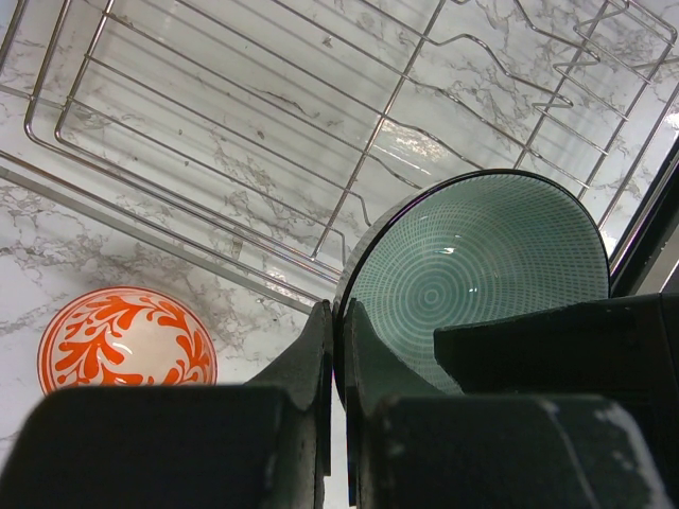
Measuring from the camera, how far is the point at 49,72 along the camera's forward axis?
11.40 inches

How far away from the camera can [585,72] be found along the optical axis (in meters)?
0.335

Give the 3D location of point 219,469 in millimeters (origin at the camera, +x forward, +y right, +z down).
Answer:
(31, -9, 16)

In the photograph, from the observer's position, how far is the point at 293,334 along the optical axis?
1.138ft

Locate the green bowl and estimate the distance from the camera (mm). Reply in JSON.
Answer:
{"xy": [477, 264], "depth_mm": 187}

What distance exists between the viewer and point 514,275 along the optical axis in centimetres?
18.3

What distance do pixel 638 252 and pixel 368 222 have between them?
24.6 cm

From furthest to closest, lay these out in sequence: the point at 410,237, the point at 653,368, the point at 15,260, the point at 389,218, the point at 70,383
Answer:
the point at 15,260 → the point at 70,383 → the point at 410,237 → the point at 389,218 → the point at 653,368

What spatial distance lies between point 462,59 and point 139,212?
0.901 feet

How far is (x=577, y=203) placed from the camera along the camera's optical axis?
145mm

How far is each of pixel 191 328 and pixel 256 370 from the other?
2.71 inches

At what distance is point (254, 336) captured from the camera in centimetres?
34.3

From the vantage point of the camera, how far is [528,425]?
0.108ft

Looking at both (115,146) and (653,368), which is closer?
(653,368)

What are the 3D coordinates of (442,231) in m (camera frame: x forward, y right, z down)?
(0.176, 0.041, -0.010)

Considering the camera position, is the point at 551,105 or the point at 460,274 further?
the point at 551,105

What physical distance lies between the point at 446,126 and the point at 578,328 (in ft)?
0.805

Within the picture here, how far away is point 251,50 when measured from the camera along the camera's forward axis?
302mm
